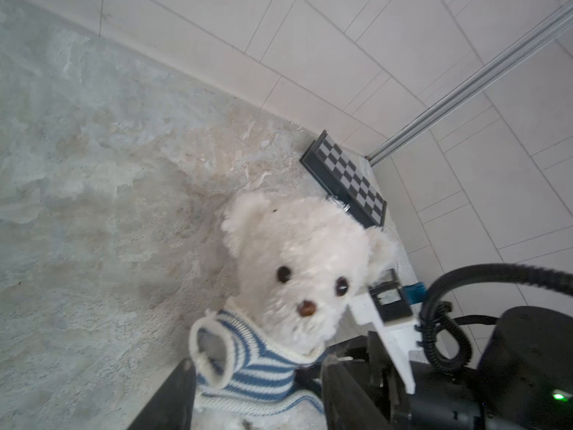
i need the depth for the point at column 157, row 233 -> It's 29.7 cm away.
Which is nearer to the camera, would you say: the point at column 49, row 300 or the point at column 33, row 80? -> The point at column 49, row 300 is closer to the camera.
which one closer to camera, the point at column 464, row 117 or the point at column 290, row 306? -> The point at column 290, row 306 is the nearer one.
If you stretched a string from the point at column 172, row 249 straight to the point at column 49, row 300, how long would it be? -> 12.7 cm or so.
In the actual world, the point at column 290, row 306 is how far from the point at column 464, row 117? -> About 79.1 cm.
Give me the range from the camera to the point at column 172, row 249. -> The camera is 30.0 cm from the point at column 172, row 249.
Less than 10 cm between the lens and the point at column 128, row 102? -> No
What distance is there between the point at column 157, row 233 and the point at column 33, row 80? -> That's roughly 23.4 cm.
